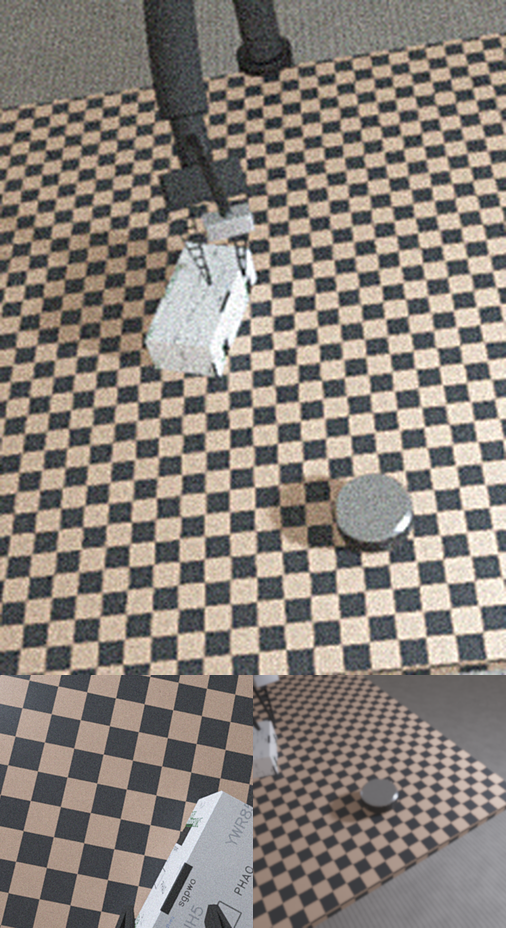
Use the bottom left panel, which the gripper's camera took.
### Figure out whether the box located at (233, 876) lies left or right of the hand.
right

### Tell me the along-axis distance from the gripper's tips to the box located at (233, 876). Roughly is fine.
3 cm

